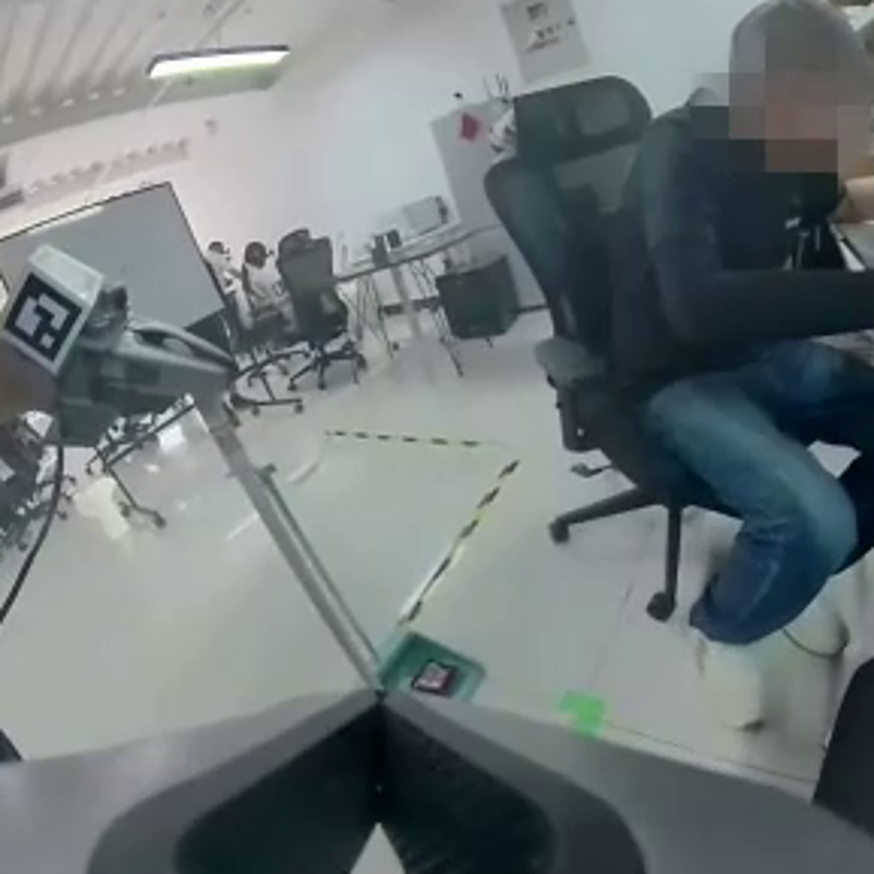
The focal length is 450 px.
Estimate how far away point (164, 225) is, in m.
2.507
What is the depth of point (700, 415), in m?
0.660
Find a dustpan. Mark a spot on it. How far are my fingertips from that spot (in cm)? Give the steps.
Where the fingertips would meet: at (351, 691), depth: about 10.7 cm
Dustpan: at (430, 672), depth: about 106.5 cm
Ahead = object depth - fingertip depth = 106.5 - 10.7 = 95.8 cm
Right of the fingertips: about 13.2 cm
Down from the fingertips: about 42.9 cm
Total distance = sqrt(ahead^2 + right^2 + down^2) = sqrt(95.8^2 + 13.2^2 + 42.9^2) = 105.8 cm
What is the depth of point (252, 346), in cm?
377.1
